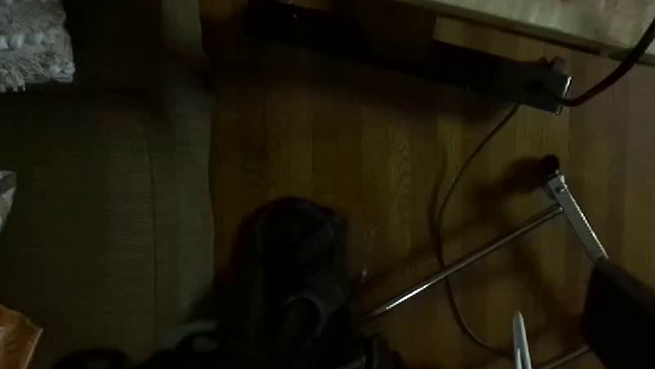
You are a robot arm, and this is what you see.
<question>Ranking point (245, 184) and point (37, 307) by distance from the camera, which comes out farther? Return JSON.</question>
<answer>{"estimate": "point (245, 184)"}</answer>
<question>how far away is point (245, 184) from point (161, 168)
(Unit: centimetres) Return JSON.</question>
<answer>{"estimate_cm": 36.4}</answer>
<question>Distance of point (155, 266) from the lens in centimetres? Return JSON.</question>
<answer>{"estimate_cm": 91.9}</answer>
